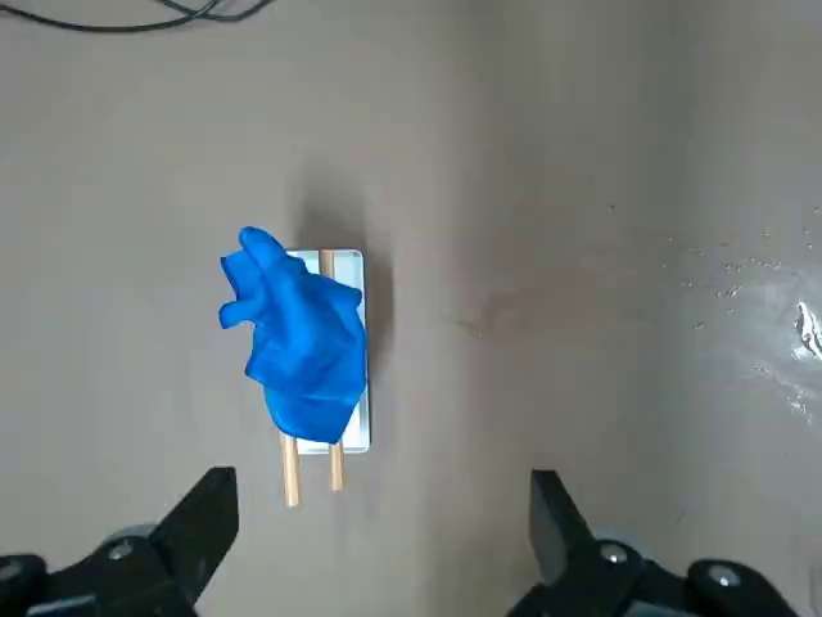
Q1. How much do the fingers need to go left or right to get in line with the blue rag in inches?
A1. Left: 3.3 inches.

Q2. Robot, how far forward along the tool axis is the blue rag from your fingertips in inches?
A2. 10.1 inches.

